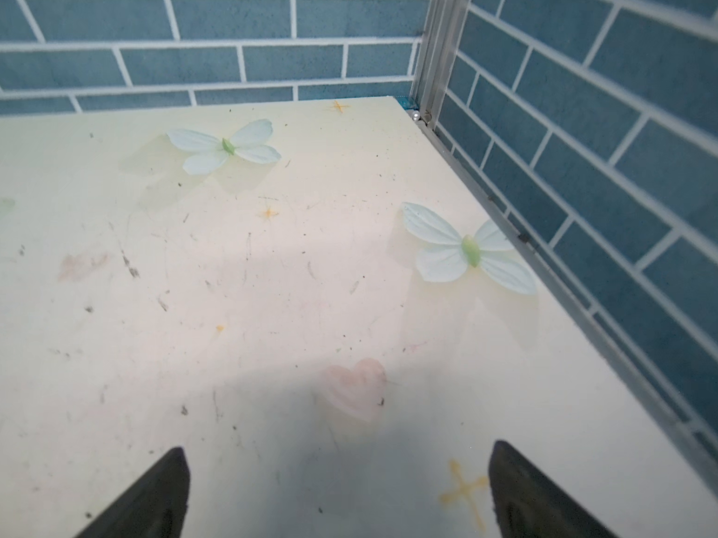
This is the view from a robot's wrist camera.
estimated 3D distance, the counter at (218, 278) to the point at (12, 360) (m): 0.11
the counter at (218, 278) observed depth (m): 0.21
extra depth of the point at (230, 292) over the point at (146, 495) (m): 0.13
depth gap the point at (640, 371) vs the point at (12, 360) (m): 0.10
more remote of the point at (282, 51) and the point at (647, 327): point at (282, 51)
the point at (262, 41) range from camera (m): 0.36
